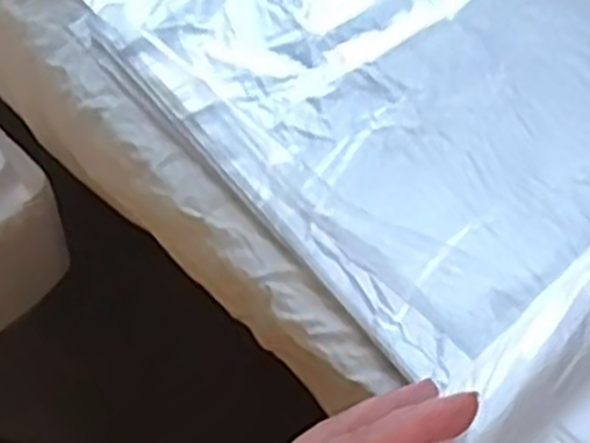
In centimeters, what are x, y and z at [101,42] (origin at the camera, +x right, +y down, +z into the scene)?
(-10.5, -9.6, 49.5)

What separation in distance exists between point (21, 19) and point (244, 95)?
13.9 centimetres

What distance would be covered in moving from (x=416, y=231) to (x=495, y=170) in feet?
0.18

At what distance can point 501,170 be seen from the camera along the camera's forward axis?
1.438ft

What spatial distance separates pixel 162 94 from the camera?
46.9cm

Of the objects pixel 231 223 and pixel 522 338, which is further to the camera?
pixel 231 223

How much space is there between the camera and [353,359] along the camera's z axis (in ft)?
1.31

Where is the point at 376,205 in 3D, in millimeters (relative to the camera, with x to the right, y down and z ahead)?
(40, -7, 428)

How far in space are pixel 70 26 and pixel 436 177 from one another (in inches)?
8.81

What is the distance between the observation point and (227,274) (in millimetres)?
445

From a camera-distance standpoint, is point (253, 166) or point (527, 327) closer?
point (527, 327)

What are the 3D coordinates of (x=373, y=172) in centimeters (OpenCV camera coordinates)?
(3.9, -2.3, 43.9)

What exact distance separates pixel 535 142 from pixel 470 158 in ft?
0.11

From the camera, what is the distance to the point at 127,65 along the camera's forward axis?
0.48 metres

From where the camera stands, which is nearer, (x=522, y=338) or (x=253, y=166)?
(x=522, y=338)

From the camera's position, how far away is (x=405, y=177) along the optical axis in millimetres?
436

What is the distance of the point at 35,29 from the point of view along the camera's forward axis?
502 mm

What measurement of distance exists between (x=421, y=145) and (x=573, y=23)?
0.366 feet

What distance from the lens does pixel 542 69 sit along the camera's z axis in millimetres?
464

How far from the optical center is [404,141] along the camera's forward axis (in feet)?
1.46

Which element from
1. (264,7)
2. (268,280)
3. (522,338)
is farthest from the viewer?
(264,7)

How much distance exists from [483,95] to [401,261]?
0.340 ft

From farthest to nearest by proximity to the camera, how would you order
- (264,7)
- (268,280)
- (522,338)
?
(264,7), (268,280), (522,338)
